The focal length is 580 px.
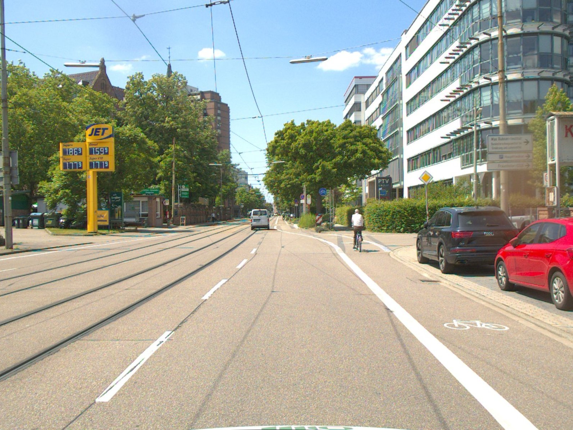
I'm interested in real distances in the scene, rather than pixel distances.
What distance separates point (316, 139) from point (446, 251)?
105 feet

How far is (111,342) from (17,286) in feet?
22.7

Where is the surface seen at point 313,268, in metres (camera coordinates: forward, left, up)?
(16.35, -0.76, -1.45)

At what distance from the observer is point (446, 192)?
4057 centimetres

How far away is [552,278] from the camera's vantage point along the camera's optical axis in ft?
33.0

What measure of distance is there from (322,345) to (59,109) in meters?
72.1

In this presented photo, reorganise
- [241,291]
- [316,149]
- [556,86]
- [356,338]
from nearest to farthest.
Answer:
1. [356,338]
2. [241,291]
3. [556,86]
4. [316,149]

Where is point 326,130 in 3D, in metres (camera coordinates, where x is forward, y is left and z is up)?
(49.37, -3.43, 6.87)

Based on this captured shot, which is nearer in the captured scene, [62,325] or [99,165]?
[62,325]

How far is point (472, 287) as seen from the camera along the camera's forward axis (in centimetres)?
1250

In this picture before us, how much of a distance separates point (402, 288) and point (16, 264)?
12892 mm

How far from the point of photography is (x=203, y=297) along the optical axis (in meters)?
10.5

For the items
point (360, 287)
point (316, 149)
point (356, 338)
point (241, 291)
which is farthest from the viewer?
point (316, 149)

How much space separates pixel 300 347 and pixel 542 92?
4007 centimetres

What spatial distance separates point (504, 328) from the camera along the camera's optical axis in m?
8.14

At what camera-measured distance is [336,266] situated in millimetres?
16933

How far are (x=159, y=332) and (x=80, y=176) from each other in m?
44.2

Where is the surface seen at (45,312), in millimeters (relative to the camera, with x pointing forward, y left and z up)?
(9166, 3849, -1481)

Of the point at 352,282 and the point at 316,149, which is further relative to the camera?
the point at 316,149

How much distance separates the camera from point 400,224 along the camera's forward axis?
3798cm

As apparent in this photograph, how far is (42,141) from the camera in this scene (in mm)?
64255

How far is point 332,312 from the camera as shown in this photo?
30.3ft

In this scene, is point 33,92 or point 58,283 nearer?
point 58,283
